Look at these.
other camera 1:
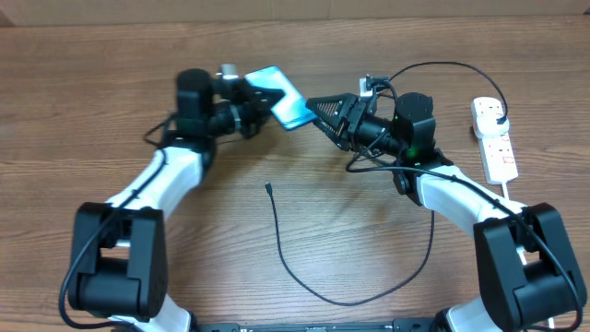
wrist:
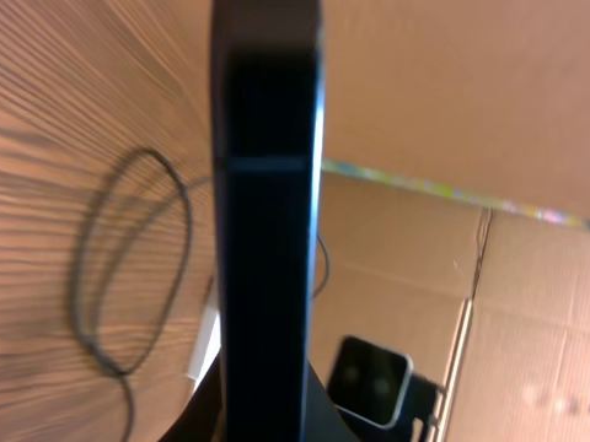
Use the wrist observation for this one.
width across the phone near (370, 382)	0.04 m
